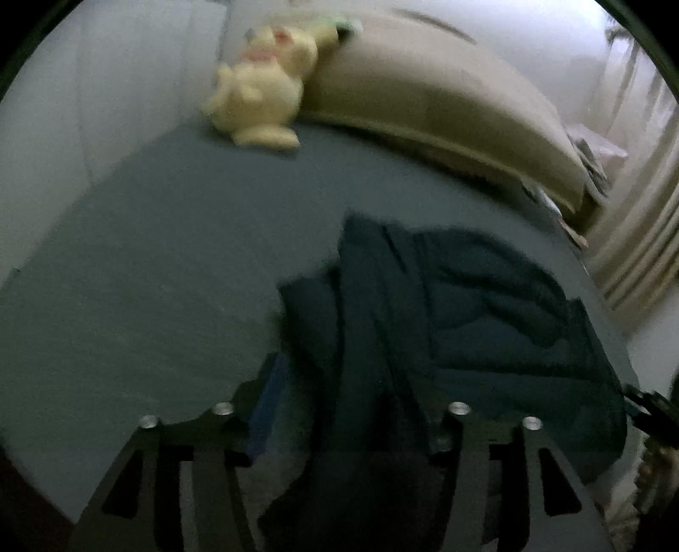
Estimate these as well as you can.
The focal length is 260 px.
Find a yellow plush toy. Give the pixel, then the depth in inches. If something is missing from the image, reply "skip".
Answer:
263,85, 12.5 inches
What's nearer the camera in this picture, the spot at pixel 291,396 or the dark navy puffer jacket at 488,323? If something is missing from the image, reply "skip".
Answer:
the spot at pixel 291,396
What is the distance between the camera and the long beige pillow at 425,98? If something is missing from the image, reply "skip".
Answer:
about 17.9 inches
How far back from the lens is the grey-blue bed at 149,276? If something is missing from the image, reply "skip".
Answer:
about 7.1 inches
